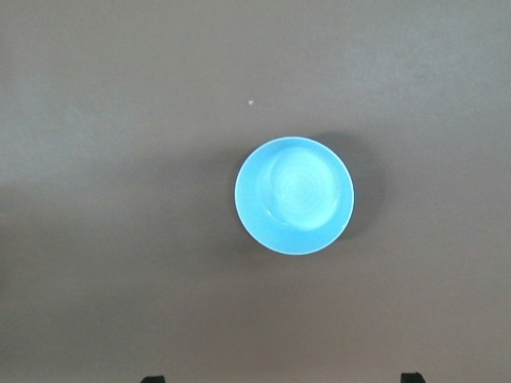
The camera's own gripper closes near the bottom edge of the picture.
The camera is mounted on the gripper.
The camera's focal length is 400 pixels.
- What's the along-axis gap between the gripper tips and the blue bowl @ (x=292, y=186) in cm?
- For the fingertips to be even with the blue bowl, the arm must advance 28.0 centimeters.
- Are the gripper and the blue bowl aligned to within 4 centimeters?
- no
